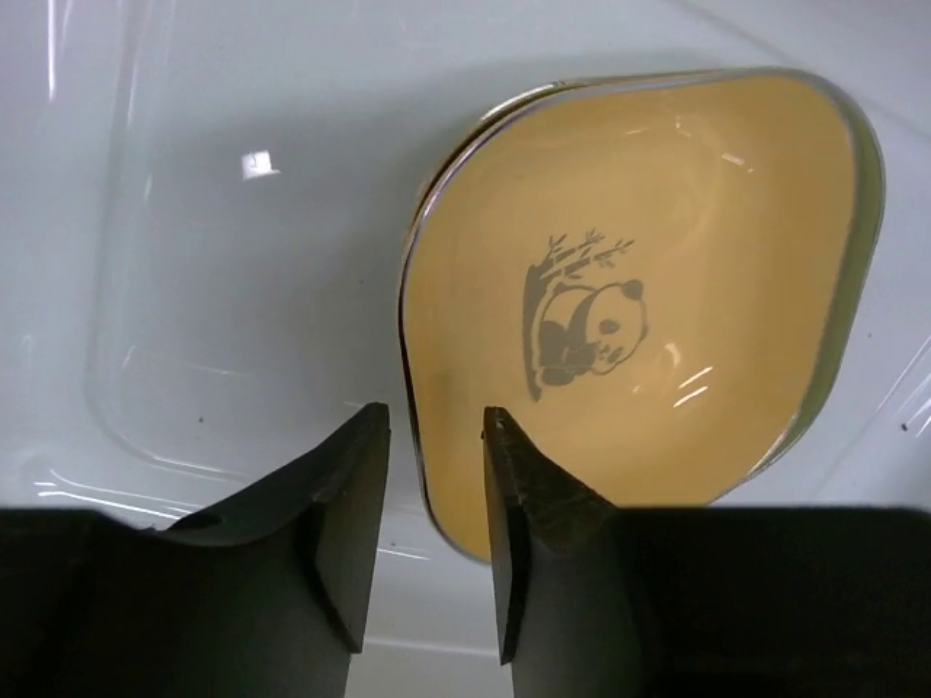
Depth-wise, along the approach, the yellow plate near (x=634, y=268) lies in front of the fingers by 6 centimeters.
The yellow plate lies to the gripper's right.
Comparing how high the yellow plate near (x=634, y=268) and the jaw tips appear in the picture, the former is higher.
